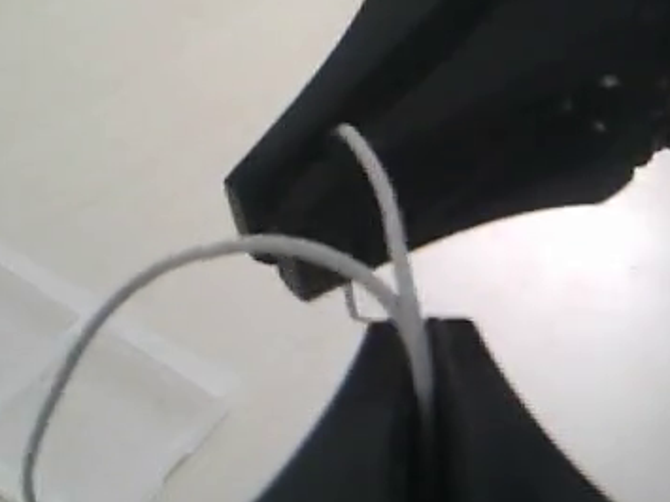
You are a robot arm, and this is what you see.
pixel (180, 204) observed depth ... 64.3 centimetres
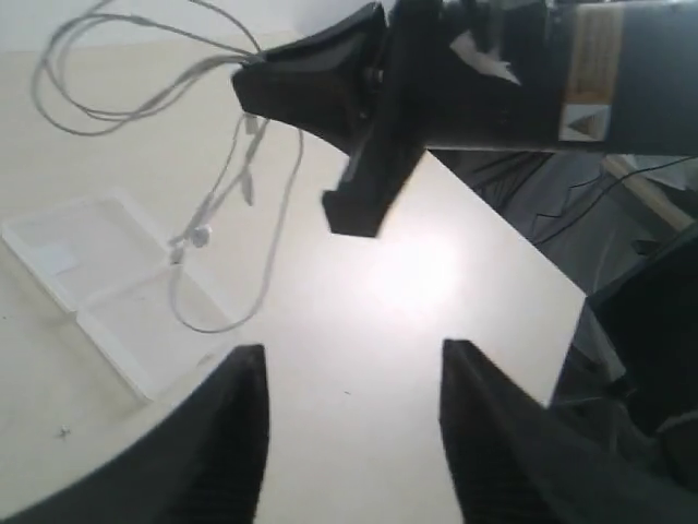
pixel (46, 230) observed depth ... 45.4 centimetres
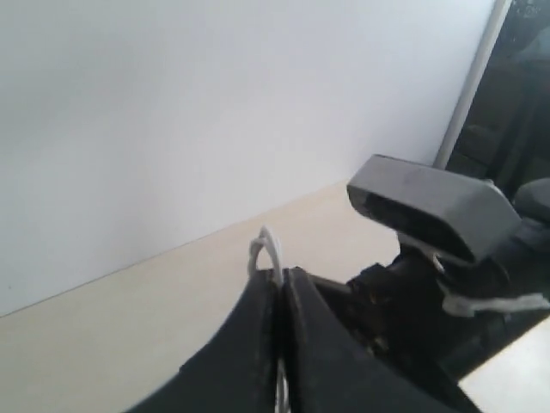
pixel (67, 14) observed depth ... 46.1 centimetres
